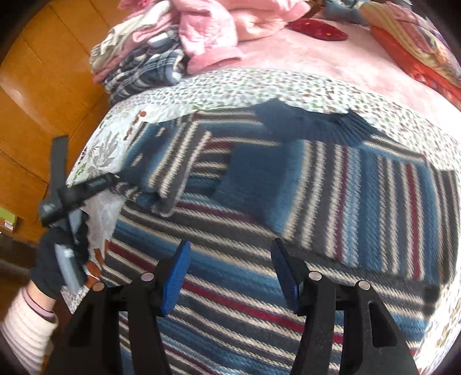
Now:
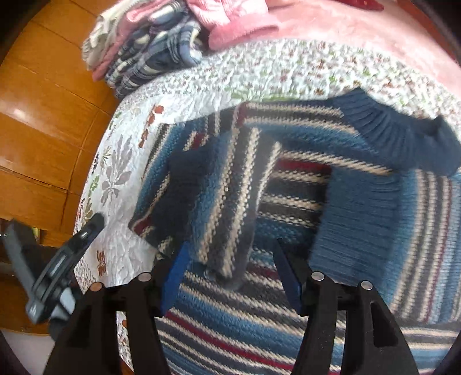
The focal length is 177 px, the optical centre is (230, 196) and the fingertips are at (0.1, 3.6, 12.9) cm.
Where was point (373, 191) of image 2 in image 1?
[265, 155]
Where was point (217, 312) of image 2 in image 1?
[153, 239]
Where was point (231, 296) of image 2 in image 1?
[165, 225]
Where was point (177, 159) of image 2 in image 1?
[147, 144]
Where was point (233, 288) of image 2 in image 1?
[167, 218]
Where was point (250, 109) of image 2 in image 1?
[200, 115]
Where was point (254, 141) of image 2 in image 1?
[193, 129]
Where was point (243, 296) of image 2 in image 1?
[173, 224]
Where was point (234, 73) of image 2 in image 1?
[198, 92]
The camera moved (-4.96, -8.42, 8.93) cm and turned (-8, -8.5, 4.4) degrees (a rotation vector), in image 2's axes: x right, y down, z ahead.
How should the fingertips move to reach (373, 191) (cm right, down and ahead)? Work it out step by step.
Match in image 1: (265, 155)
Lens distortion: too large to triangulate
Depth by eye ~ 11.3 cm
Right of the camera ~ 12.0 cm
Down from the camera ~ -0.4 cm
From the fingertips = (right, down, depth) - fingertips = (12.0, -0.4, 11.3) - (0.1, 3.6, 12.9) = (11.9, -4.0, -1.6) cm
Is that point where the fingertips would close? no
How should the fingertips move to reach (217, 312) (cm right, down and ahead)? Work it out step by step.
Match in image 1: (153, 239)
Lens distortion: too large to triangulate
Depth by eye ~ 15.3 cm
Right of the camera ~ -1.4 cm
Down from the camera ~ 11.9 cm
From the fingertips = (right, down, depth) - fingertips = (-1.4, 11.9, 15.3) - (0.1, 3.6, 12.9) = (-1.5, 8.3, 2.4) cm
Is that point where the fingertips would close? no
